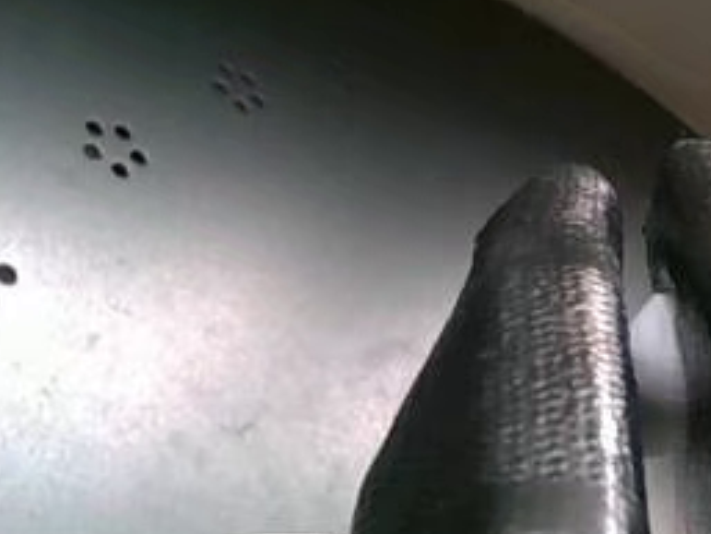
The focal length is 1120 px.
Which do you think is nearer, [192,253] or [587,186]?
[587,186]

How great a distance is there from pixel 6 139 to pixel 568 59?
12.10 inches

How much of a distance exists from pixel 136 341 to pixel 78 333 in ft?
0.043

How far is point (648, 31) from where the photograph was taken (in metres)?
0.547

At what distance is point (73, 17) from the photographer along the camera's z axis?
0.292 m

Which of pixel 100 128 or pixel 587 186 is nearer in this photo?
pixel 587 186

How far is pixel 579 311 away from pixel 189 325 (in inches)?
7.84

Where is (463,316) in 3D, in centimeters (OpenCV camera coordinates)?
(0.7, 0.3, 7.4)

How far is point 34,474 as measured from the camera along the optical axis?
21.8 cm

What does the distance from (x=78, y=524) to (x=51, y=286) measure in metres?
0.050

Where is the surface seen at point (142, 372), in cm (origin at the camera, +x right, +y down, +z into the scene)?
(-4.3, 2.1, 24.6)

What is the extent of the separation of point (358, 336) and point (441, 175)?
0.282 ft

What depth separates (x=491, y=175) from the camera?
38.5cm

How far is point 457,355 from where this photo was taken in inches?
2.73

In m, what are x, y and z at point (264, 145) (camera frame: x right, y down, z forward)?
(-0.024, -0.033, 0.313)

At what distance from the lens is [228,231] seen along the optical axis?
0.285m

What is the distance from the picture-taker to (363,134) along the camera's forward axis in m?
0.348

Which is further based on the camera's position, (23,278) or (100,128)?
(100,128)

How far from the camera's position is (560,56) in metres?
0.497

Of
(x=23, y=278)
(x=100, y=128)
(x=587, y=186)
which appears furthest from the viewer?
(x=100, y=128)

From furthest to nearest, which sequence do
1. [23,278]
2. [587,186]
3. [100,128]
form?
[100,128] > [23,278] > [587,186]

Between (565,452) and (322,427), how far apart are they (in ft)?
0.697

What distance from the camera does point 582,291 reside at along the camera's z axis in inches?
2.76
